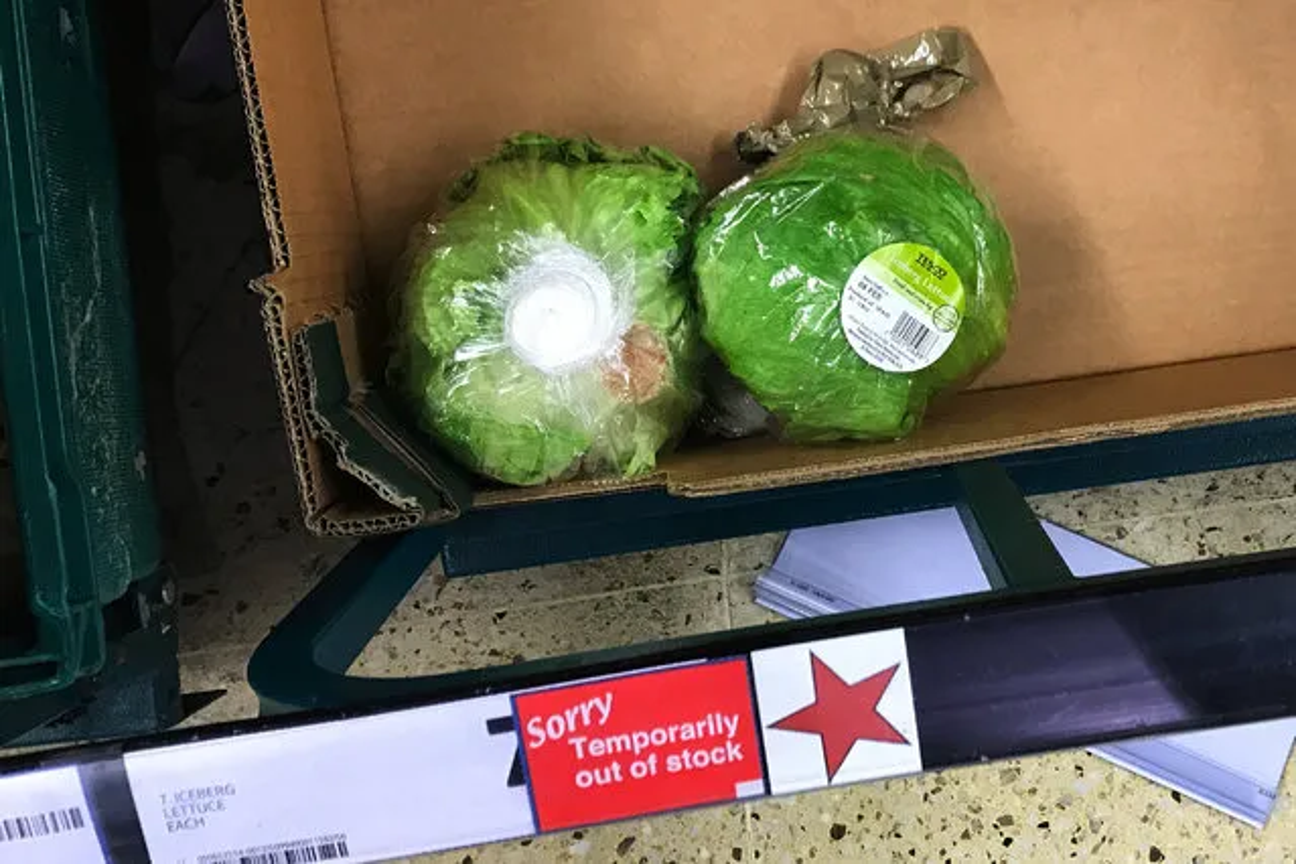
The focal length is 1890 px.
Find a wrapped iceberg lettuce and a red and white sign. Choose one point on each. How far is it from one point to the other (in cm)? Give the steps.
Wrapped iceberg lettuce: pixel (856, 254), depth ≈ 82.5 cm
Red and white sign: pixel (639, 743), depth ≈ 67.1 cm
Offset in the image plane ≈ 21.0 cm
Depth offset = 82.5 − 67.1 = 15.4 cm
Distance = √(offset in the image plane² + depth offset²) = √(21.0² + 15.4²) = 26.0 cm
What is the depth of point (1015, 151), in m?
0.977
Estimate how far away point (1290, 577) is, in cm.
66.2
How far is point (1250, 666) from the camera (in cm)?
66.7
